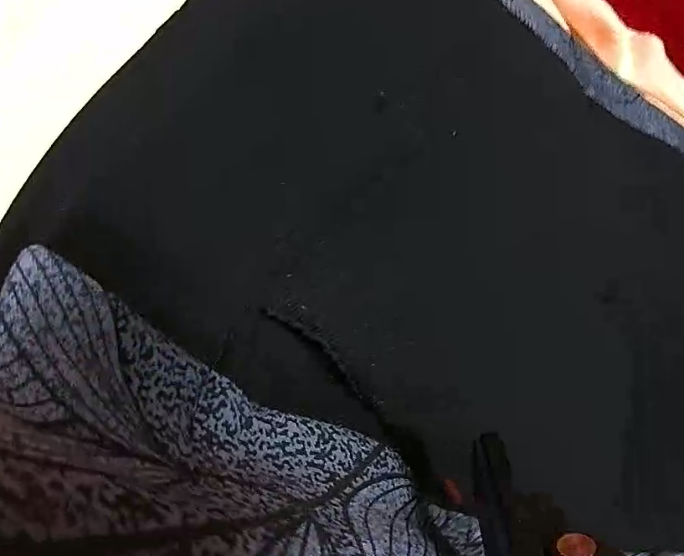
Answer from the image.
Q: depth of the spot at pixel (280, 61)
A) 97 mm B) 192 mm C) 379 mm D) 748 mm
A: B)
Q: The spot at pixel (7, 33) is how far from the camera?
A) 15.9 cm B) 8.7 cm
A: A)
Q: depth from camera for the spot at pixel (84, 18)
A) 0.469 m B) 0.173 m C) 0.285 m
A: B)
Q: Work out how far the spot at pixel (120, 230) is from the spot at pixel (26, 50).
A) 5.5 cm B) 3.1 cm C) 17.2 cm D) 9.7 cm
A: D)
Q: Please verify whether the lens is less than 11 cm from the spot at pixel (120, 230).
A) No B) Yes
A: A)
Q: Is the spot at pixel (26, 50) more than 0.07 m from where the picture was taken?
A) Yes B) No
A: A)
